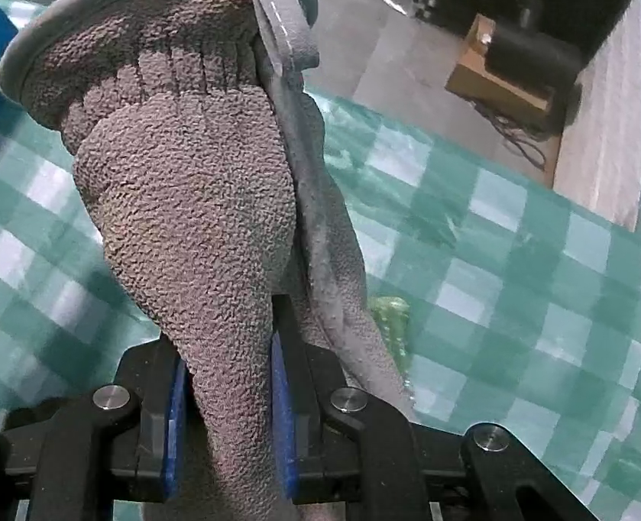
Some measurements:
Tell me how far into the scene the dangling fleece mitt at <189, 187> sits, measured from the camera. [mm] Number only.
=> 89
Find the depth of the point at <620, 82>. [mm] Number only.
=> 737
Report the depth value at the point at <373, 153>. [mm] Number only.
=> 290
Is the camera more than 2000 mm away from the point at <416, 82>? (Y/N)
=> N
What's the z-distance of the point at <409, 82> from the camera (mm)? Number only.
=> 1087
What's the straight distance from the point at <327, 49> over to the dangling fleece mitt at <189, 187> (mm)? Number only.
=> 1138
Estimate how far from the lens the point at <515, 381> is. [mm] Number only.
=> 261
